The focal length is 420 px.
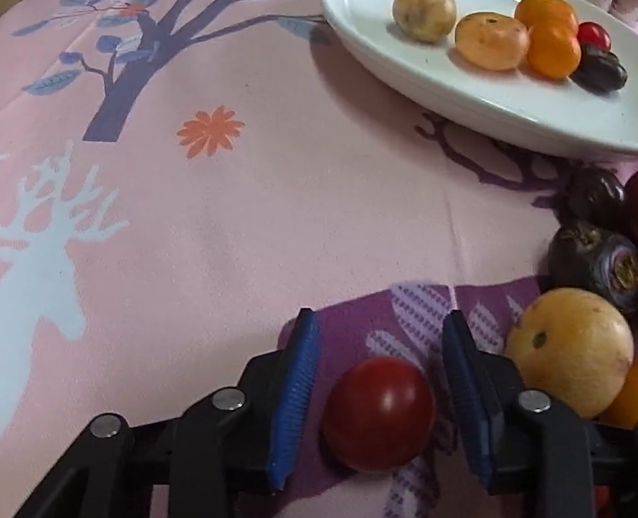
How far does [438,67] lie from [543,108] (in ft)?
0.207

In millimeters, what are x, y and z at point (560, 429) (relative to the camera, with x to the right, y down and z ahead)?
(44, 33, 64)

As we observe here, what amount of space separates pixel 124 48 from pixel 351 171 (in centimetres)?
19.6

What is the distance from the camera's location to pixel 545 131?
13.8cm

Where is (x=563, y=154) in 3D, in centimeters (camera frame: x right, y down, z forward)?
(10.5, -4.4, 15.3)

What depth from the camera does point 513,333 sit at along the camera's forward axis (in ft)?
0.371

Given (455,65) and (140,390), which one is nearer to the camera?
(140,390)

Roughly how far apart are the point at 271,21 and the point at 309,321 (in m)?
0.221

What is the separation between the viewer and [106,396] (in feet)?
0.385

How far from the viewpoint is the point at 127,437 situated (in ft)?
0.242

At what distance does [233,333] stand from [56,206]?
106mm

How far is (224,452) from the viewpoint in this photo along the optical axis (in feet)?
0.237

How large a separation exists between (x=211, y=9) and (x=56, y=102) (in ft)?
0.440

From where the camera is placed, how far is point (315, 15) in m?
0.254

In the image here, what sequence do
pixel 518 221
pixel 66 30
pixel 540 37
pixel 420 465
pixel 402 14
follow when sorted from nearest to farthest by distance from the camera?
pixel 420 465 → pixel 518 221 → pixel 540 37 → pixel 402 14 → pixel 66 30

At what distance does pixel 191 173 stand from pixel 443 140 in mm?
115

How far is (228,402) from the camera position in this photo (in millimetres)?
83

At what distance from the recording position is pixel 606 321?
3.53 inches

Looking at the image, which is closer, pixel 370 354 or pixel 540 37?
pixel 370 354

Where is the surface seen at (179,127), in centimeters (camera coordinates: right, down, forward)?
(-6.9, -6.2, 18.8)

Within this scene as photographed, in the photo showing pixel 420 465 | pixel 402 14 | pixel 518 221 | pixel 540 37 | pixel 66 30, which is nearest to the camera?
pixel 420 465

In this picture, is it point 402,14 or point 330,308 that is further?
point 402,14

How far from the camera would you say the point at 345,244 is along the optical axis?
0.494 feet
